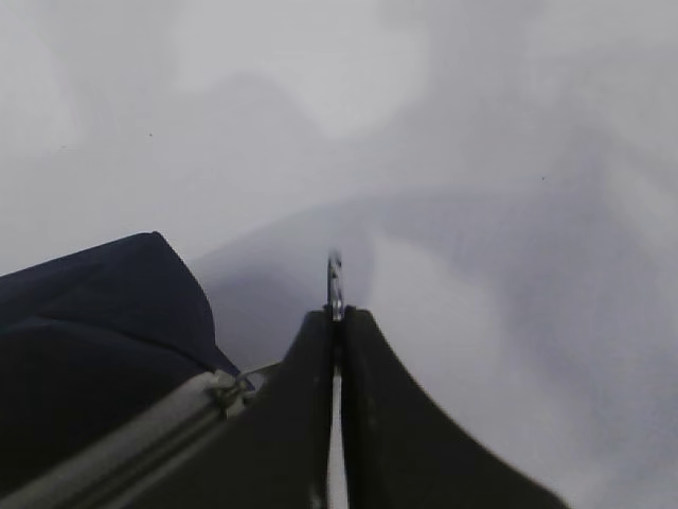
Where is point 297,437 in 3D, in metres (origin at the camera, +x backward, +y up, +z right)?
(-0.071, -0.027, -0.006)

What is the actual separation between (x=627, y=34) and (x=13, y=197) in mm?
376

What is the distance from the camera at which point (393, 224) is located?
278mm

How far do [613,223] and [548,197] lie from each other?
0.033 meters

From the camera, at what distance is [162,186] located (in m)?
0.310

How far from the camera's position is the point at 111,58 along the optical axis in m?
0.356

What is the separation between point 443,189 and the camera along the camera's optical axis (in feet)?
0.921

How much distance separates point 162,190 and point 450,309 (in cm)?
18.0

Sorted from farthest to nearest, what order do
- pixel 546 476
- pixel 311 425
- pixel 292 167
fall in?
pixel 292 167 → pixel 546 476 → pixel 311 425

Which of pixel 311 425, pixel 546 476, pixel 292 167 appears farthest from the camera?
pixel 292 167

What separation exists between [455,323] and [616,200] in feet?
0.337

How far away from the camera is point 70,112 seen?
1.126 feet

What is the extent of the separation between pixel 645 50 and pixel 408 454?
0.996 feet

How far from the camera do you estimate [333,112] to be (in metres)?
0.310

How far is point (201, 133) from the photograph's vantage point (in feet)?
1.050

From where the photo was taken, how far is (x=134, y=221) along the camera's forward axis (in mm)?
305

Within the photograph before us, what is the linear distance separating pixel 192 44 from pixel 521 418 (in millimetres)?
299

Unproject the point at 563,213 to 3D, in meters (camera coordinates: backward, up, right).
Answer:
(-0.265, 0.011, 0.112)

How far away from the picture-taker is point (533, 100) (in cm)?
29.0

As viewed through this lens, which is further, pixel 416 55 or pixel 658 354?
pixel 416 55

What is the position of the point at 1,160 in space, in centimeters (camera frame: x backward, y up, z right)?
(-33.7, 4.8, -21.9)

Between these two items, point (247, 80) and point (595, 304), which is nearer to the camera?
point (595, 304)

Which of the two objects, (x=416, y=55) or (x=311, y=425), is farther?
(x=416, y=55)
